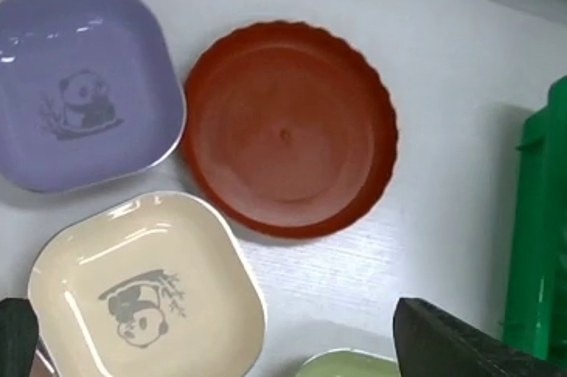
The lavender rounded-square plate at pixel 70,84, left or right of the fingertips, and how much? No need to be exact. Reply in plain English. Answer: Looks like 115 millimetres left.
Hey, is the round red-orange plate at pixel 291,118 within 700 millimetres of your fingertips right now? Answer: Yes
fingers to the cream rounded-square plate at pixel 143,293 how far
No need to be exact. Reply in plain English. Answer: I'd put it at 292 millimetres.
